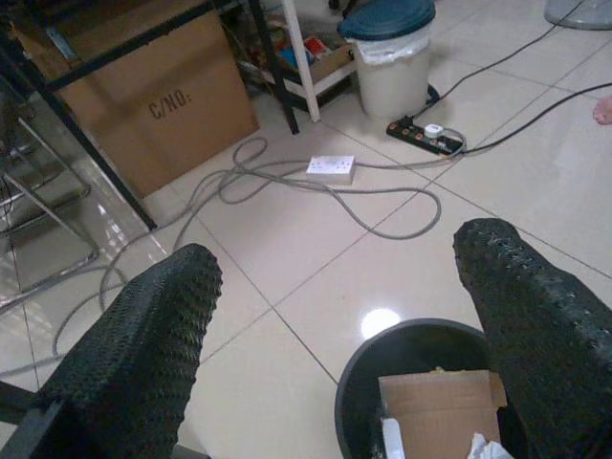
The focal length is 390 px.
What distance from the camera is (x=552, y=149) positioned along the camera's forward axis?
1.04 m

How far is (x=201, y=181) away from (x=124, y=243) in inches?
12.18

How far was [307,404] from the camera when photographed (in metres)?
0.77

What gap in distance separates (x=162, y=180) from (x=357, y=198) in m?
0.67

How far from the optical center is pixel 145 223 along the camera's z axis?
117.5 centimetres

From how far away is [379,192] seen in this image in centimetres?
108.8

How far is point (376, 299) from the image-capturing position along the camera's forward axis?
2.902 feet

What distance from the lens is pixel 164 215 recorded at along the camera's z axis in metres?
1.23

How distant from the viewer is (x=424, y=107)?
4.158 feet

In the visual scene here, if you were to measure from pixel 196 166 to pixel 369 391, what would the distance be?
101.8 centimetres

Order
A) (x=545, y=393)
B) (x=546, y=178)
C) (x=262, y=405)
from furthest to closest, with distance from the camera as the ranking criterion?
1. (x=546, y=178)
2. (x=262, y=405)
3. (x=545, y=393)

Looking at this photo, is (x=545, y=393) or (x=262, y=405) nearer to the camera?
(x=545, y=393)

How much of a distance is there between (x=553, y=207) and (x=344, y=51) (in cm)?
82.6

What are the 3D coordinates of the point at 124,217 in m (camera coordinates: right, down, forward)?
(-0.600, -0.037, 1.267)

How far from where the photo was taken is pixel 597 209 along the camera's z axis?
35.39 inches

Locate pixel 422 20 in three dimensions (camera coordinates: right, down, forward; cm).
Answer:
(30.3, -55.9, 104.3)

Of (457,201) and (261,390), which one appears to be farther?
(457,201)

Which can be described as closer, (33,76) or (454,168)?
(33,76)

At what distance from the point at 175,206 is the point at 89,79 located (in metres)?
0.42

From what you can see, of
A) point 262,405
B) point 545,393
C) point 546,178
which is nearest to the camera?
point 545,393

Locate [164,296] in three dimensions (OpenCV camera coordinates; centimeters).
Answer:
(-2.7, 1.3, 7.2)

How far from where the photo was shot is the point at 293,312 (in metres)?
0.91
